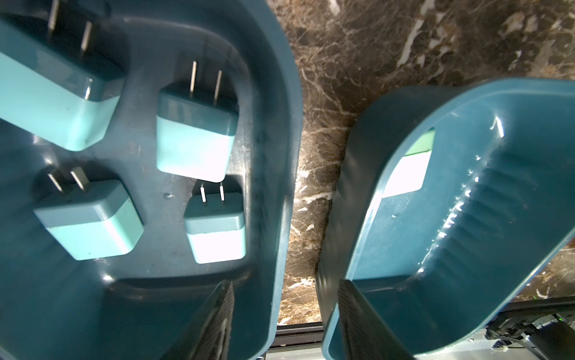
Q: Compare the surface at (136, 220) with the surface at (517, 306): which one is closer to the camera?
A: the surface at (136, 220)
Q: distance camera the surface at (134, 48)
In cm, please.
A: 11.1 cm
Q: camera to the surface at (252, 289) distance pls
In cm, please.
A: 19.4 cm
Q: What's the range from the camera to the surface at (156, 215) in cm?
A: 16.2 cm
Q: Is the distance from the camera to the surface at (239, 161) greater than the distance to the surface at (497, 282)?
A: nope
Q: Estimate how far the surface at (239, 161) lies from the surface at (134, 48) in the physical scene. In cm, please.
A: 8.4 cm
